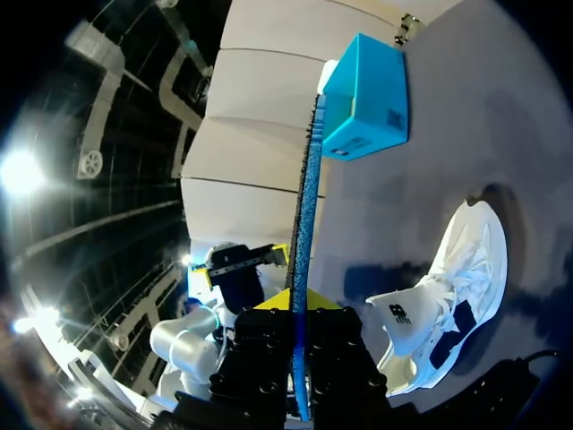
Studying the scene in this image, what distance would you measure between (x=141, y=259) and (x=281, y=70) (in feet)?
18.298

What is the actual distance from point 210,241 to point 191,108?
532.4 cm

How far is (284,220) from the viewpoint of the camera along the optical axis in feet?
5.965

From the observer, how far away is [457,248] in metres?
0.151

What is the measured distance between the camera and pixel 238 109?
1.609 metres

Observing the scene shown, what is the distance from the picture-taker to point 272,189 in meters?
1.613

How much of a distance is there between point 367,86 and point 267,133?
5.141 feet

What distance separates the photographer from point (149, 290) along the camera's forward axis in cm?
417.2

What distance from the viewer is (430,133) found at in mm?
271

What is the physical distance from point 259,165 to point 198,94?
18.066 feet

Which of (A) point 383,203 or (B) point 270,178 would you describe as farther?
(B) point 270,178

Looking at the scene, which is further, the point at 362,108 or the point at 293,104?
the point at 293,104

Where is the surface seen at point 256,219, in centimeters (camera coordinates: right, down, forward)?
(-40.9, -0.6, 179.6)

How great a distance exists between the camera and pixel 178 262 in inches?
220.16

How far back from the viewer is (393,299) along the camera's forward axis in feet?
0.445

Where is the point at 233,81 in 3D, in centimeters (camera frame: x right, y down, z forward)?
(-65.6, -138.5, 142.7)

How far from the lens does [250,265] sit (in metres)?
0.281

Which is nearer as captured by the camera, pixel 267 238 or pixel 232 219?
pixel 232 219

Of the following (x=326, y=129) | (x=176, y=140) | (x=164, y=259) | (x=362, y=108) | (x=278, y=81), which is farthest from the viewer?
(x=164, y=259)

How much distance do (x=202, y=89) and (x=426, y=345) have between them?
710.0cm

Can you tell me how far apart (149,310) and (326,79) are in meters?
6.983

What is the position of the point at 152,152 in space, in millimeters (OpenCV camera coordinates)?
(-3971, -1841, 3736)

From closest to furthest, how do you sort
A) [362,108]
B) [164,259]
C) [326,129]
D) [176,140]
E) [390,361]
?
[390,361] < [362,108] < [326,129] < [176,140] < [164,259]
